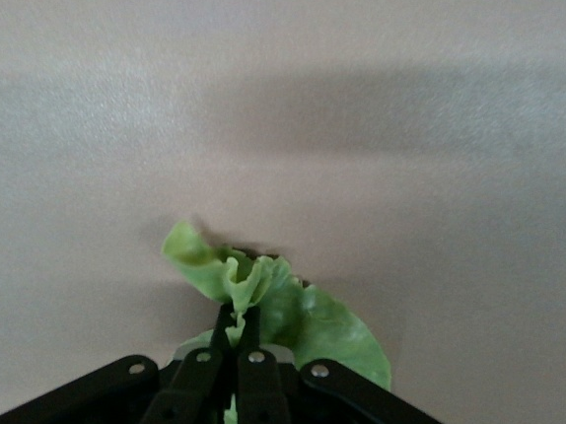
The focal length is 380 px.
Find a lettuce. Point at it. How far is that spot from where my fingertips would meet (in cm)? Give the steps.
Where the fingertips would meet: at (239, 340), depth ≈ 16.4 cm
Lettuce: at (305, 319), depth ≈ 15.6 cm
Forward = object depth - fingertip depth = 15.6 - 16.4 = -0.8 cm
Right of the fingertips ≈ 2.7 cm
Down from the fingertips ≈ -1.1 cm
Total distance = √(forward² + right² + down²) = √((-0.8)² + 2.7² + (-1.1)²) = 3.0 cm
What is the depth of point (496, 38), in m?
0.14
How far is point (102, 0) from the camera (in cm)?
13.8
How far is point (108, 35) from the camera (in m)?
0.14
